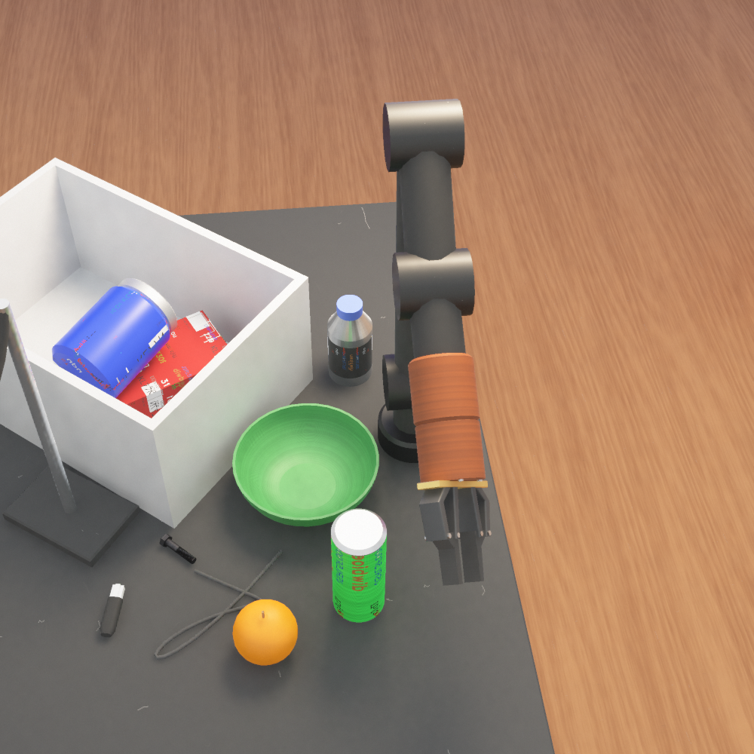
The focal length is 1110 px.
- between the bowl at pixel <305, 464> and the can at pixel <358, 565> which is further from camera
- The bowl.
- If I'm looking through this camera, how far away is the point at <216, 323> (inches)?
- 54.2in.
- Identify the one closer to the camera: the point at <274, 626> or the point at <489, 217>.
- The point at <274, 626>.
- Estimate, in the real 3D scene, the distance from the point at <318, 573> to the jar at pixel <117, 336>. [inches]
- 13.1in.
